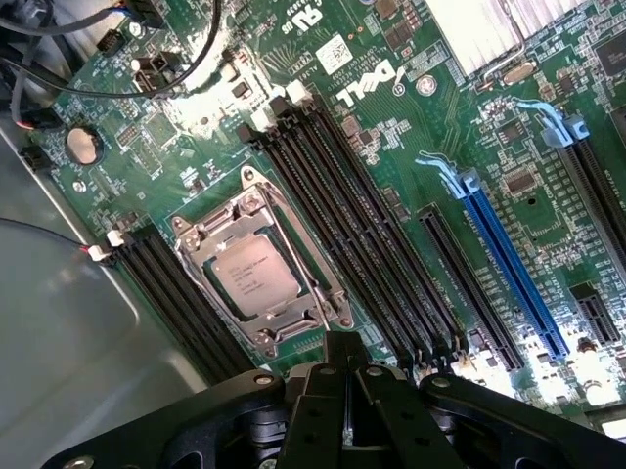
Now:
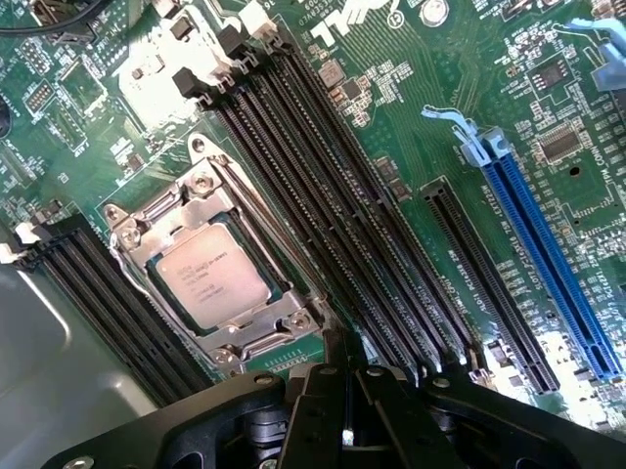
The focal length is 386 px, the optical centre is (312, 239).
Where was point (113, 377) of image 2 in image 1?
[171, 355]
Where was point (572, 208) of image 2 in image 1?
[531, 229]
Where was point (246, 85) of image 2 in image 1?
[287, 133]
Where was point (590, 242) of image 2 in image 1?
[545, 255]
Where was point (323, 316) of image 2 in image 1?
[341, 307]
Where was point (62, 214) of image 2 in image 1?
[137, 223]
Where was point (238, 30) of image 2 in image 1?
[283, 96]
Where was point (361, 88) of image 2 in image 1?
[373, 137]
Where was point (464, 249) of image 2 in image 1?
[449, 259]
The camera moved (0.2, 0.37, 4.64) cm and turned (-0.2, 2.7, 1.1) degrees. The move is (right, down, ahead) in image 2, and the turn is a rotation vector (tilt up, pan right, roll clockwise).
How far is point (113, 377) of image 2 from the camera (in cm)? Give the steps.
Match in image 1: (171, 355)
Lens distortion: small
With the camera's turn undone = (171, 355) rotated by (0.2, -2.7, -1.1) degrees = (152, 359)
Shift in x = 152 - 113 = 39 px
Pixels from centre = 152 - 312 = -160 px
Depth = (focal length * move right - pixels from centre * move ahead) / shift = (386 * 0.2 - (-160) * 4.64) / 39 = (77.2 - (-742.4)) / 39 = 819.6 / 39 = 21.0 cm
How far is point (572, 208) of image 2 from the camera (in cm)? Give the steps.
Match in image 1: (531, 229)
Lens distortion: small
With the camera's turn undone = (531, 229) rotated by (0.2, -2.7, -1.1) degrees = (507, 224)
Shift in x = 507 - 572 = -65 px
Pixels from centre = 507 - 312 = 195 px
Depth = (focal length * move right - pixels from centre * move ahead) / shift = (386 * 0.2 - 195 * 4.64) / (-65) = (77.2 - 904.8) / (-65) = -827.6 / (-65) = 12.7 cm
